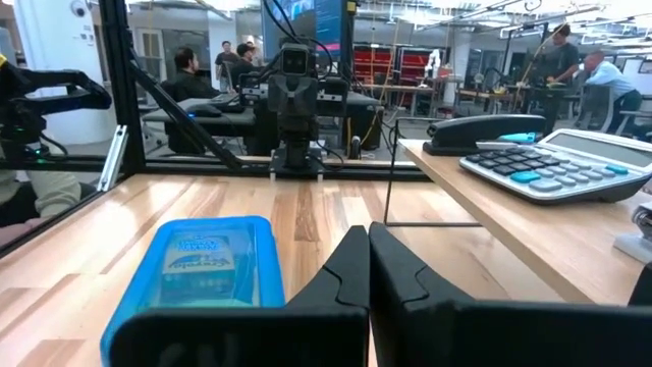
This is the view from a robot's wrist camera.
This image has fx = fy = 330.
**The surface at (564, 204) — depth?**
Approximately 0.272 m.

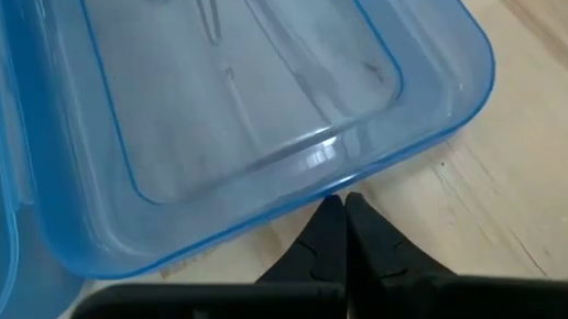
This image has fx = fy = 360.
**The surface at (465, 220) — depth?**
Approximately 0.108 m.

